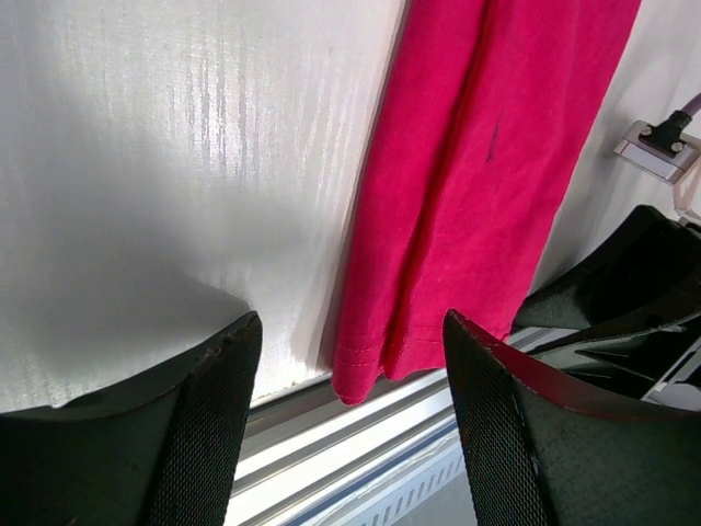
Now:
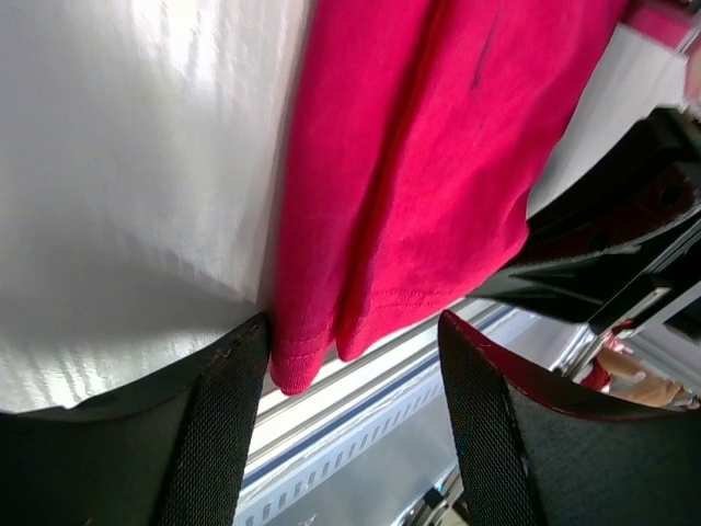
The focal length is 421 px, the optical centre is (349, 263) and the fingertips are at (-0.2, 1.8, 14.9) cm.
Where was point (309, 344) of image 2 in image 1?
[368, 353]
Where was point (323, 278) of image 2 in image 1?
[380, 298]
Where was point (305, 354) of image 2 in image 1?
[364, 362]
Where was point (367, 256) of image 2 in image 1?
[413, 286]
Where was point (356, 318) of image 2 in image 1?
[402, 338]
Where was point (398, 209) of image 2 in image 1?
[435, 253]
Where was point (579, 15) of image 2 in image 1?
[562, 112]
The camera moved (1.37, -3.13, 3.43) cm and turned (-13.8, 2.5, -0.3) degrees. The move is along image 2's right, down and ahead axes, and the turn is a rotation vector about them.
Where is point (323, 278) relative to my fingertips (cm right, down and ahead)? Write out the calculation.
Same point in image 1: (380, 298)
Lens distortion: small
With the camera's turn undone = (380, 298) rotated by (13.8, -2.5, 0.3) degrees = (362, 196)
Disparity in y = 196 - 278 = -82 px
Pixels from centre = 196 - 263 = -67 px
Depth = (focal length × move down - pixels from centre × move ahead) / disparity = (421 × (-3.13) - (-67) × 3.43) / (-82) = (-1317.73 - (-229.81)) / (-82) = -1087.92 / (-82) = 13.3 cm
Right of the camera = (x - centre x) × depth / focal length = (323 - 349) × 13.3 / 421 = -0.8 cm
Down from the camera = (y - centre y) × depth / focal length = (278 - 263) × 13.3 / 421 = 0.5 cm
Offset = (right, down, depth) - fingertips = (-0.8, 0.5, 13.3) - (-0.2, 1.8, 14.9) = (-0.6, -1.3, -1.6) cm
Between the fingers? no
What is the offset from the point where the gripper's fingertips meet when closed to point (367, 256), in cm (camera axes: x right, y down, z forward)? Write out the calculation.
Same point in image 1: (413, 286)
Lens distortion: small
With the camera's turn undone = (413, 286) rotated by (13.8, -2.5, 0.3) degrees = (395, 184)
Disparity in y = 184 - 256 = -72 px
Pixels from centre = 184 - 263 = -79 px
Depth = (focal length × move down - pixels from centre × move ahead) / disparity = (421 × (-3.13) - (-79) × 3.43) / (-72) = (-1317.73 - (-270.97)) / (-72) = -1046.76 / (-72) = 14.5 cm
Right of the camera = (x - centre x) × depth / focal length = (367 - 349) × 14.5 / 421 = 0.6 cm
Down from the camera = (y - centre y) × depth / focal length = (256 - 263) × 14.5 / 421 = -0.2 cm
Offset = (right, down, depth) - fingertips = (0.6, -0.2, 14.5) - (-0.2, 1.8, 14.9) = (0.8, -2.0, -0.4) cm
Between the fingers? maybe
